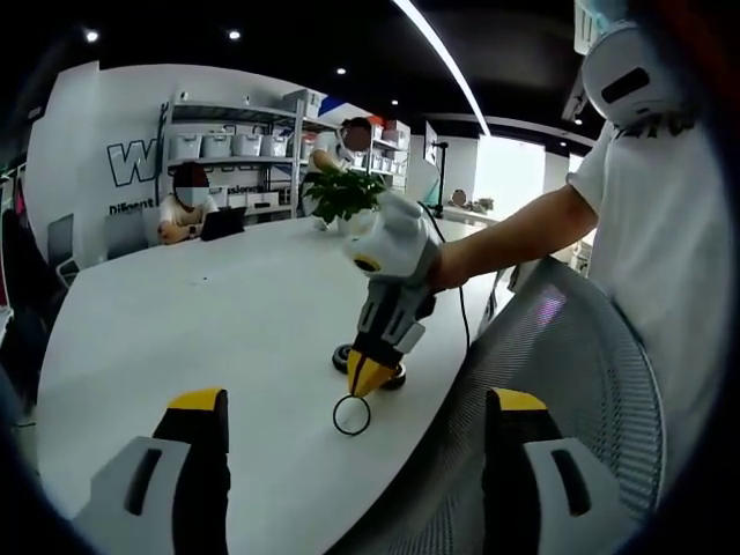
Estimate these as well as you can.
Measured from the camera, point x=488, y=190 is 485.9 centimeters away.
